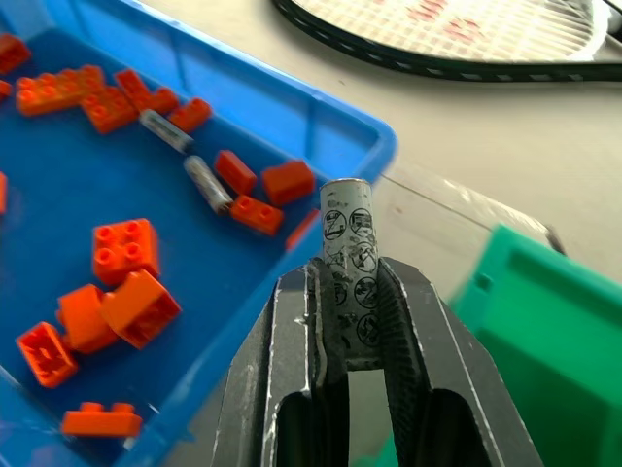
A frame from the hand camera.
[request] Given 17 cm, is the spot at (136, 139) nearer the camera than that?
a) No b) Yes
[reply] a
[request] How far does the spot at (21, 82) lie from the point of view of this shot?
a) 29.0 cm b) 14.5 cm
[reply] a
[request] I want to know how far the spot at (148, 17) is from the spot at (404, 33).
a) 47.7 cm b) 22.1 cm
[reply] b
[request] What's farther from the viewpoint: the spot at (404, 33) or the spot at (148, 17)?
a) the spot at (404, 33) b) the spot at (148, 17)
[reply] a
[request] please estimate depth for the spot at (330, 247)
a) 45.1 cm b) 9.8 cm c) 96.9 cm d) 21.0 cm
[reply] b
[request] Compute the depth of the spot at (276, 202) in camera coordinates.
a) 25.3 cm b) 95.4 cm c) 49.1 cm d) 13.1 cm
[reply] a
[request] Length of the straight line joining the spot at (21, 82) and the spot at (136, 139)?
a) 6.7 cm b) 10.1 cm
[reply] b
